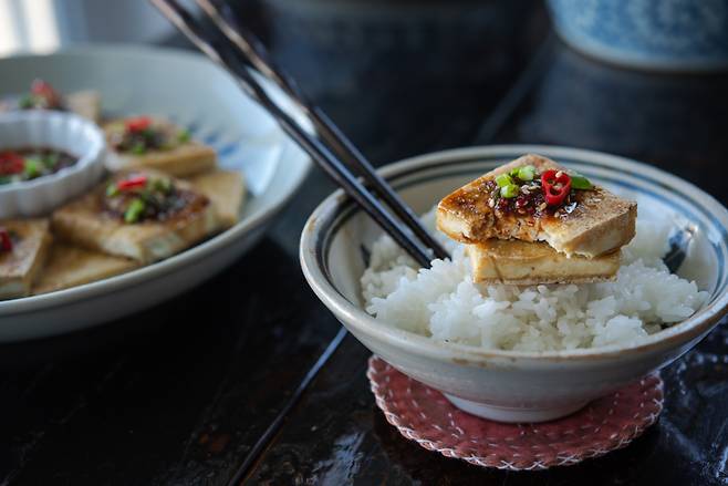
how long is the white rice near (x=534, y=304) approximately 123 mm
Estimate how far from the lens the pink crocheted coaster near (x=515, y=438) is. approximately 447 mm
Actual length of the pink crocheted coaster near (x=515, y=438), please. approximately 99 mm
Please, the length of the fried tofu slice near (x=559, y=231)? approximately 70 mm
